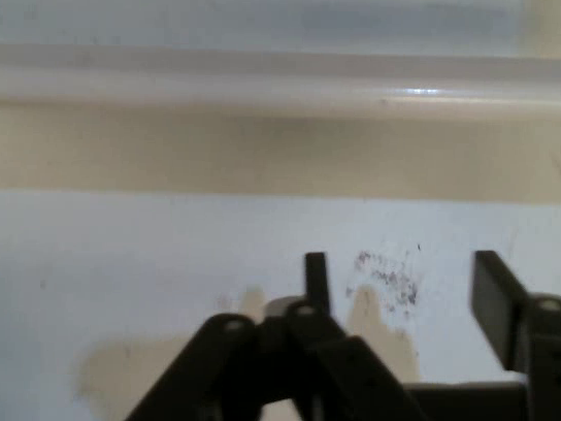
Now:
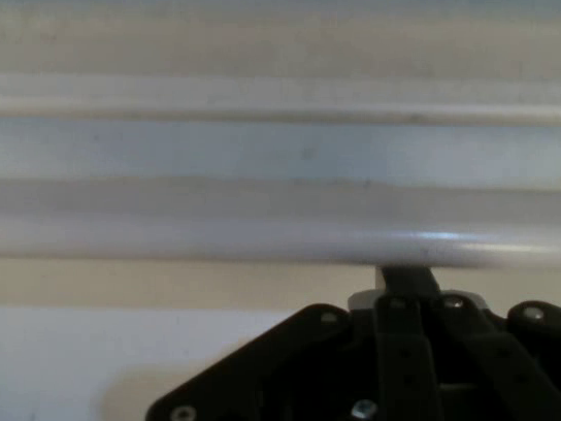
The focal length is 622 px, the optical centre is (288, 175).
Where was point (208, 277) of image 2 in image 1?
[199, 166]
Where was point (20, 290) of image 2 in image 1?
[29, 176]
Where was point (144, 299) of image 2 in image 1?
[142, 185]
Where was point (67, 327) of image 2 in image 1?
[73, 208]
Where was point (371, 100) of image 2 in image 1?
out of view
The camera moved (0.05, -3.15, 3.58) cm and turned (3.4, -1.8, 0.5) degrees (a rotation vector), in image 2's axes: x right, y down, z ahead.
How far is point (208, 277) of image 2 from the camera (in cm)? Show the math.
Same point in image 1: (199, 166)
Lens distortion: small
With the camera's turn undone = (199, 166) rotated by (-3.4, 1.8, -0.5) degrees = (219, 204)
Disparity in y = 204 − 277 = -73 px
Pixels from centre = 204 − 175 = 29 px
Depth = (focal length × move down − pixels from centre × move ahead) / disparity = (622 × (-3.15) − 29 × 3.58) / (-73) = (-1959.3 − 103.82) / (-73) = -2063.12 / (-73) = 28.3 cm
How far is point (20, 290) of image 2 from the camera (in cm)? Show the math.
Same point in image 1: (29, 176)
Lens distortion: small
With the camera's turn undone = (29, 176) rotated by (-3.4, 1.8, -0.5) degrees = (51, 215)
Disparity in y = 215 − 290 = -75 px
Pixels from centre = 215 − 175 = 40 px
Depth = (focal length × move down − pixels from centre × move ahead) / disparity = (622 × (-3.15) − 40 × 3.58) / (-75) = (-1959.3 − 143.2) / (-75) = -2102.5 / (-75) = 28.0 cm
